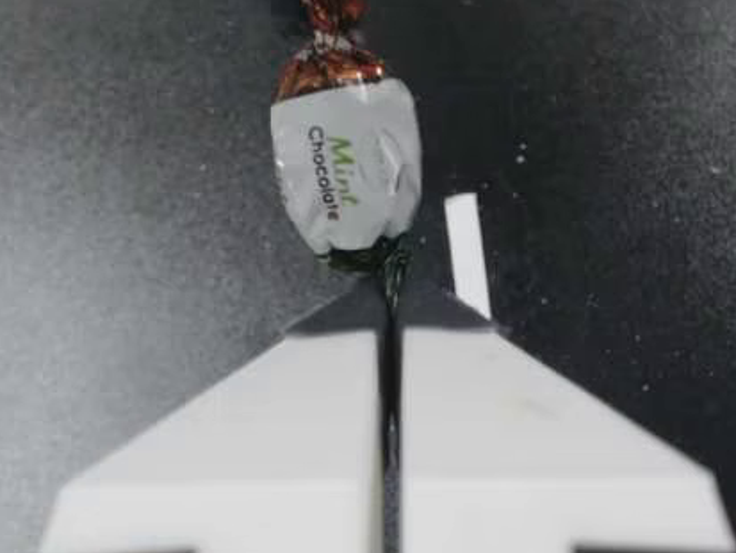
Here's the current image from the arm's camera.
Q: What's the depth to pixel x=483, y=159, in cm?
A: 33.8
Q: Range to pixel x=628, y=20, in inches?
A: 13.5
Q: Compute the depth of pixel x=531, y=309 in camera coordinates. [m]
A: 0.323
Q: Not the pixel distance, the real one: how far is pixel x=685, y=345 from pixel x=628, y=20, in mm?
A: 101
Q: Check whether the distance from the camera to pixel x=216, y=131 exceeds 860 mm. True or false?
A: False.
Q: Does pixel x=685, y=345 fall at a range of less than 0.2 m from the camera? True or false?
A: False.
